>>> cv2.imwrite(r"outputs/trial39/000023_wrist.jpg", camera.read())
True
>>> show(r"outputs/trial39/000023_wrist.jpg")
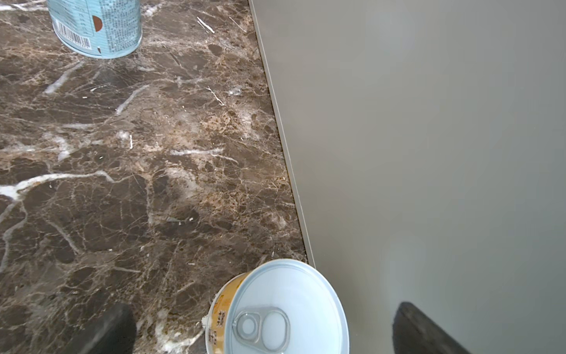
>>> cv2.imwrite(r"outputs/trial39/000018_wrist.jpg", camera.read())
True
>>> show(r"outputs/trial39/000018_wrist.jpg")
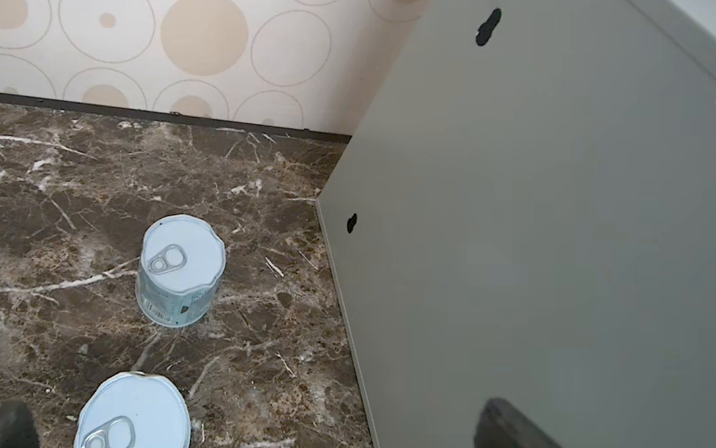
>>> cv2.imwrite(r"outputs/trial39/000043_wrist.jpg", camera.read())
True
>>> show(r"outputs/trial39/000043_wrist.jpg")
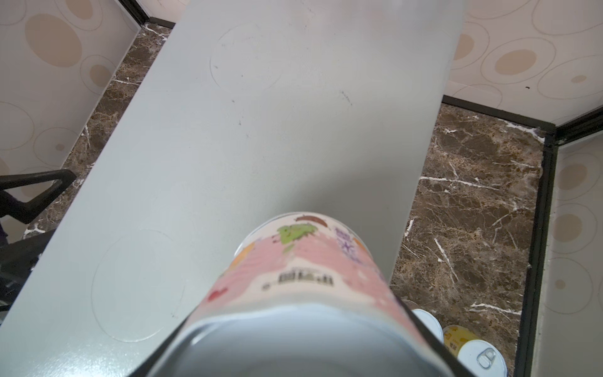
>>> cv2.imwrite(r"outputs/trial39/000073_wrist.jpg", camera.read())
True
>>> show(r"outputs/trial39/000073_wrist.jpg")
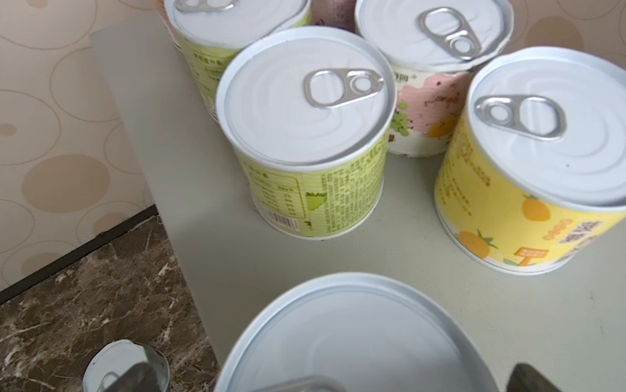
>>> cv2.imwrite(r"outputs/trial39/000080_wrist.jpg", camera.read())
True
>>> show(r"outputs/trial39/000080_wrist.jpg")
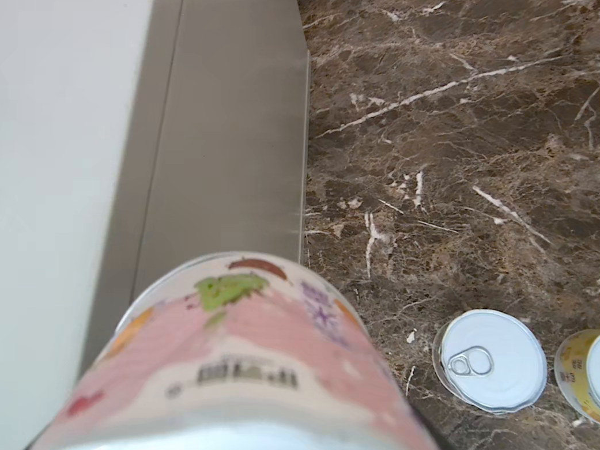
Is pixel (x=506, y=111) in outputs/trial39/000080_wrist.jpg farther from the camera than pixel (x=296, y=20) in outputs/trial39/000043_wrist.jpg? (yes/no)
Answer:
Yes.
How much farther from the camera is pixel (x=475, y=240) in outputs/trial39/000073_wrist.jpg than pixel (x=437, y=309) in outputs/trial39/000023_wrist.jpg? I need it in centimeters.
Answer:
2.1
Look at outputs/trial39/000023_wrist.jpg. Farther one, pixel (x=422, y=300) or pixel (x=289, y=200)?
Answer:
pixel (x=289, y=200)
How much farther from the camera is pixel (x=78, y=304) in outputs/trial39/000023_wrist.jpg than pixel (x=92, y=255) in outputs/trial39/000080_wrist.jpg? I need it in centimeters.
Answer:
4.7
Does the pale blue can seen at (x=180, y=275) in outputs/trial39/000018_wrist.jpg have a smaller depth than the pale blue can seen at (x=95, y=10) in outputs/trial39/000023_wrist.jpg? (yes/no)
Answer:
No.
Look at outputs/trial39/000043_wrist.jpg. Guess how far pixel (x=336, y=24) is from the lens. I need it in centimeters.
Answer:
15.8
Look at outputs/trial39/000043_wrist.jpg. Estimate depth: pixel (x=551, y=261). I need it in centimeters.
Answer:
46.0
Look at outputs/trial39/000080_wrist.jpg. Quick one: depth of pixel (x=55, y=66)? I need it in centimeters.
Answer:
14.0
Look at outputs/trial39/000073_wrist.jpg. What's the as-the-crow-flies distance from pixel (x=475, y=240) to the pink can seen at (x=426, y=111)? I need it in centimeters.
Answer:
6.2
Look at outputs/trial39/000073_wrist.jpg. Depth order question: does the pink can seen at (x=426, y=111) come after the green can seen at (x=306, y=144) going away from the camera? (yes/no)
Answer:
Yes.
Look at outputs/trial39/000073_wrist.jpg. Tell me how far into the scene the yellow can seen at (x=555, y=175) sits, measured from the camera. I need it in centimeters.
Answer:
11.8
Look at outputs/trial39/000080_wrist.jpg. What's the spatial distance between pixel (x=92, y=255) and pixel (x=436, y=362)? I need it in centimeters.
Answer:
37.5
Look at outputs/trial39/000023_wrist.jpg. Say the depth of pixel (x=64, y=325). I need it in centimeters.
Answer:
15.2
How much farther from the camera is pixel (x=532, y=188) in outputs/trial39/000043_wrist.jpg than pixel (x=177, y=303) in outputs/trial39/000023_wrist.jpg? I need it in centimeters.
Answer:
27.1
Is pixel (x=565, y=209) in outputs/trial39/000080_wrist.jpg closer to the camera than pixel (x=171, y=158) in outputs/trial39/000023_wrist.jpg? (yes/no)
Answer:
No.
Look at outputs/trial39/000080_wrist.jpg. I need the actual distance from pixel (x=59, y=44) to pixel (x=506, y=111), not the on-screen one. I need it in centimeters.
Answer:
46.8
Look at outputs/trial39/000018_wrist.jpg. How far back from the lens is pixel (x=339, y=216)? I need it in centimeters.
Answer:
48.9
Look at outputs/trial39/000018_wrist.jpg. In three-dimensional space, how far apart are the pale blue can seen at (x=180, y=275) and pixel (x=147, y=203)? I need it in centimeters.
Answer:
13.3
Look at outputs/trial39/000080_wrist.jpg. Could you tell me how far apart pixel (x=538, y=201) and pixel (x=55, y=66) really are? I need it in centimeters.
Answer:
45.4
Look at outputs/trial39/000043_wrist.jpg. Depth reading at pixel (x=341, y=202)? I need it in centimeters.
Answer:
13.0
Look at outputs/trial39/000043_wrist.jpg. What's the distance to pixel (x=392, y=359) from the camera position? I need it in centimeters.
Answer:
5.5
